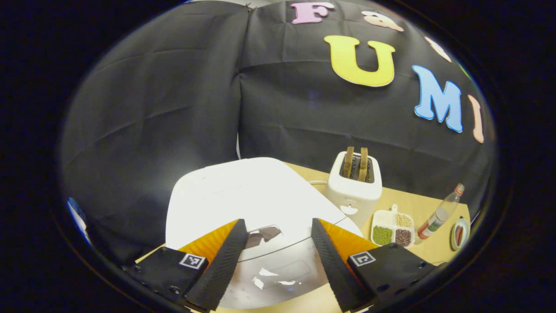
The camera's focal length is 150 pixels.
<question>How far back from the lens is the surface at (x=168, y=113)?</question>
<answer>55.7 centimeters</answer>
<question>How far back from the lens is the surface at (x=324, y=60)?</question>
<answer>51.3 centimeters</answer>
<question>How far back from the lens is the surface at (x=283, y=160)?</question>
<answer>82.4 centimeters</answer>
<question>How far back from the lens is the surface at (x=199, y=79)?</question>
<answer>61.2 centimeters</answer>
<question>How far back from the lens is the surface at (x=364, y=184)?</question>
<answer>28.5 centimeters</answer>
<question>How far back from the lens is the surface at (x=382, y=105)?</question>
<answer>46.4 centimeters</answer>
